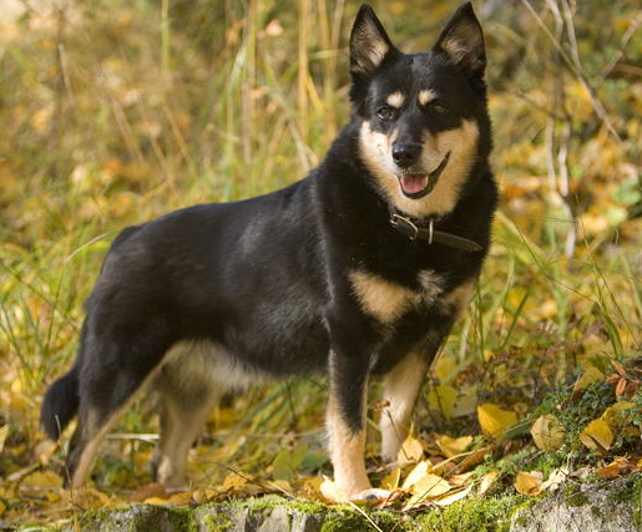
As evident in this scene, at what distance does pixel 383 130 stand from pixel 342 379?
1.00 meters

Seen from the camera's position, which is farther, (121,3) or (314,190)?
(121,3)

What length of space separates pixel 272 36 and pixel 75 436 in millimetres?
3616

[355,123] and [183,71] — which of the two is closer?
[355,123]

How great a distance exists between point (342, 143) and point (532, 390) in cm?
133

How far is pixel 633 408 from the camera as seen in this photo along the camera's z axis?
7.21 ft

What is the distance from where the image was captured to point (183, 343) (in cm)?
321

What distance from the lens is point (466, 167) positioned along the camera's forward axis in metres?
2.83

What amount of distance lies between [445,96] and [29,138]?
5.19m

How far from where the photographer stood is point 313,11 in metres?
5.17

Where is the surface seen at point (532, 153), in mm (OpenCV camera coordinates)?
(1867, -989, 6151)

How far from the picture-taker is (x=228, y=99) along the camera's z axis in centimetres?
450

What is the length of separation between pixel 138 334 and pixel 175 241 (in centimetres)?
47

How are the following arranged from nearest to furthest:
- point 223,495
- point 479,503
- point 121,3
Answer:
point 479,503, point 223,495, point 121,3

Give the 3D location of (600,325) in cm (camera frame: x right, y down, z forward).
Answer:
(108, 23, 271)

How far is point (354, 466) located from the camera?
103 inches

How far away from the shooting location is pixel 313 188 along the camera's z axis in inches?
116

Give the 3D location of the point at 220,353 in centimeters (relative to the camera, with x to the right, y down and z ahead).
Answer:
(-48, 41, 325)

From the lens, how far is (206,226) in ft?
10.6

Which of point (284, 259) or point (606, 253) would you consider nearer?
point (284, 259)

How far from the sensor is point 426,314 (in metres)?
2.79

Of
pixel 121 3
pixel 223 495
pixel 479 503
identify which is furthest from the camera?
pixel 121 3

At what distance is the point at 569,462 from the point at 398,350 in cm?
82
